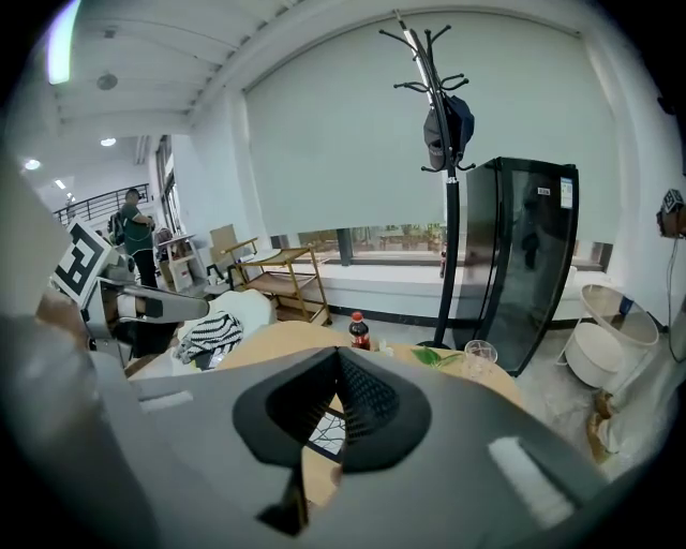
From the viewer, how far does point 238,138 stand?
1.200 meters

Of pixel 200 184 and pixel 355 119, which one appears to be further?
pixel 200 184

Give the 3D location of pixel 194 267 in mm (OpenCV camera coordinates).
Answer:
(-2322, 33, 2084)

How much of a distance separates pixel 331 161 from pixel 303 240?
0.849 meters

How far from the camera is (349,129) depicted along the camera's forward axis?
934 millimetres

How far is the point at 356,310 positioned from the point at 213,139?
233.6 centimetres

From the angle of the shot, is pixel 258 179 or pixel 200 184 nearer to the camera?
pixel 258 179

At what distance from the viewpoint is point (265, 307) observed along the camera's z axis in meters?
0.963

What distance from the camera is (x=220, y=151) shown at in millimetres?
1268

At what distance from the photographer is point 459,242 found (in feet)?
3.303

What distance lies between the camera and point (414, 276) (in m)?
1.059

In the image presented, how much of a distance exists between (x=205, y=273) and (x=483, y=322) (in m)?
2.959

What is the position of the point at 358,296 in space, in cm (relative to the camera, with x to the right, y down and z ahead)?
(14.2, 23.6, 121.8)

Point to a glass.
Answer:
(481, 355)

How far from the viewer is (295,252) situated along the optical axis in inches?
40.74

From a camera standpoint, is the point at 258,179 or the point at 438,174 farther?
the point at 258,179

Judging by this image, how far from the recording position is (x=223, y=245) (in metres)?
1.754

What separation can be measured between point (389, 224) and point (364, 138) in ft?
2.032
